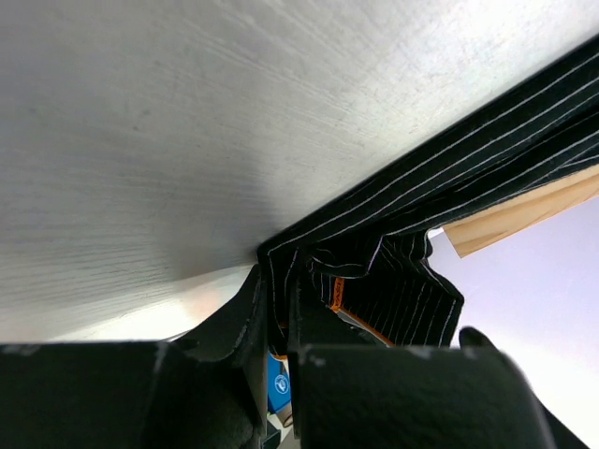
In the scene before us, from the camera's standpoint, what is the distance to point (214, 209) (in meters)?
0.079

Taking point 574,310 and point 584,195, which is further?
point 574,310

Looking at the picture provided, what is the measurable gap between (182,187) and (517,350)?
0.893 meters

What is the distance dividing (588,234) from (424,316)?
0.739m

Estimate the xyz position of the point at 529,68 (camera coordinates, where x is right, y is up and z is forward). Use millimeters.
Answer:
(57, 39, 89)

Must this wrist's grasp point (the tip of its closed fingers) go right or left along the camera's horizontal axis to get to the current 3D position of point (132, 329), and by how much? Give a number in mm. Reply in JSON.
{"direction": "left", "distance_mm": 69}

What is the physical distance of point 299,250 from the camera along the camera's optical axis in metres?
0.128

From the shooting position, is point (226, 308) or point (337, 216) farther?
point (337, 216)

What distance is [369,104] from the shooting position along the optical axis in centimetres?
6.7

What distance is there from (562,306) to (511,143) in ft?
2.613

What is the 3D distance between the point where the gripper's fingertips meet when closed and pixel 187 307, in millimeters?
58

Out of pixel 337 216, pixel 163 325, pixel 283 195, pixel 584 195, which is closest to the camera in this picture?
pixel 283 195

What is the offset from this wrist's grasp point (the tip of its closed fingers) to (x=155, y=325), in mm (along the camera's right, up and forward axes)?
(-66, -31, 34)

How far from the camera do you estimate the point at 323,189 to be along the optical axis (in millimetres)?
102

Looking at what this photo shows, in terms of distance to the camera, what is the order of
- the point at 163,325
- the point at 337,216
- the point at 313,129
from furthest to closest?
1. the point at 163,325
2. the point at 337,216
3. the point at 313,129

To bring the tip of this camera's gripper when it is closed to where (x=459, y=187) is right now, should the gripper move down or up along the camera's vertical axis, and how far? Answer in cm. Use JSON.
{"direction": "up", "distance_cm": 3.0}

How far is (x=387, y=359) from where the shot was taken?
32 millimetres

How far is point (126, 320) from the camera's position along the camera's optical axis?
14.1cm

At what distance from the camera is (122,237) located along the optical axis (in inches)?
2.78

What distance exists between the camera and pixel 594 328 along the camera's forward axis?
69.6cm

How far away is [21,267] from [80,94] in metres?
0.043

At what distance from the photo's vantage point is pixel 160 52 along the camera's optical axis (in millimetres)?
36

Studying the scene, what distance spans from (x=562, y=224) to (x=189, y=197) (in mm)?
843

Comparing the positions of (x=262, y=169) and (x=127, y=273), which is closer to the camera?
(x=262, y=169)

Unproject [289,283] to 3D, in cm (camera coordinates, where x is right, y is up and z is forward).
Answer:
(-0.3, -1.8, 12.0)

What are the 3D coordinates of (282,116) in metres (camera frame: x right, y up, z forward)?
(-0.002, 0.017, 0.057)
